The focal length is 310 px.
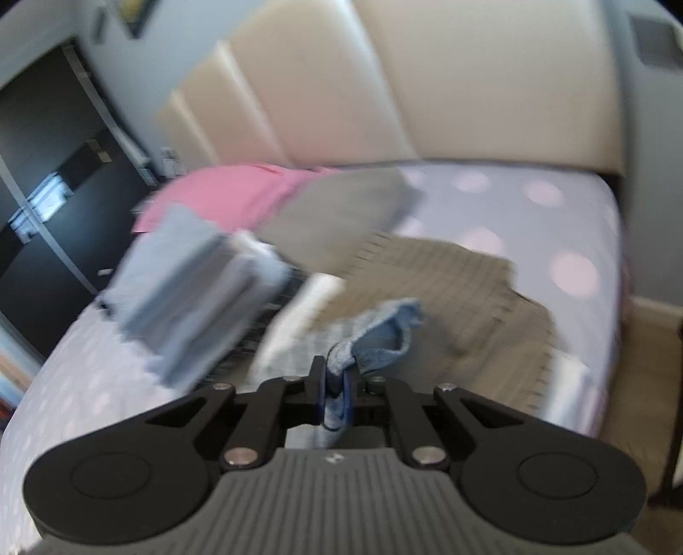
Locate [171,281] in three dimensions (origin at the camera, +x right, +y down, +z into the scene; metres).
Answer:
(-0.183, -0.009, 0.326)

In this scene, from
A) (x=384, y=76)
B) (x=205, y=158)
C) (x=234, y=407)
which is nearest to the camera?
(x=234, y=407)

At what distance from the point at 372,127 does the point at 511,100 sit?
34.4 centimetres

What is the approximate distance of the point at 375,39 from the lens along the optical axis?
19.50 inches

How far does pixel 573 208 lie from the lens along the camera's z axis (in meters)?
0.387

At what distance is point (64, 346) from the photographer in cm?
102.9

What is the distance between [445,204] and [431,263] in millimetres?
303

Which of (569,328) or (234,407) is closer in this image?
(234,407)

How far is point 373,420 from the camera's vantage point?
0.088 metres

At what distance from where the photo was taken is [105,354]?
74.4cm

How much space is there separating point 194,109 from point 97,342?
36.20 inches

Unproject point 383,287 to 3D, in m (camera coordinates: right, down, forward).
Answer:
(0.043, -0.002, 0.283)

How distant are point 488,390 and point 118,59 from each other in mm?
2214

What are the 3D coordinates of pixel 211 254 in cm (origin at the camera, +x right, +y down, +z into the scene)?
(-14.6, -4.1, 35.5)

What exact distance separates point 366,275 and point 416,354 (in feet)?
0.335

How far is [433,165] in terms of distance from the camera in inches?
25.47

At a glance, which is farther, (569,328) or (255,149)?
(255,149)

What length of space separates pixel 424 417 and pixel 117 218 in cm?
245.9

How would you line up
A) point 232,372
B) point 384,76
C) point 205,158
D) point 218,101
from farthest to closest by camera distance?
point 205,158 > point 218,101 > point 384,76 > point 232,372

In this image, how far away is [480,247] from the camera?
0.425 meters

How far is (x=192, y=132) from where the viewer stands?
112.2 centimetres

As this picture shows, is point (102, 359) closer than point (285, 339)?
No

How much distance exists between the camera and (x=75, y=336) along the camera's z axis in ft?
3.357
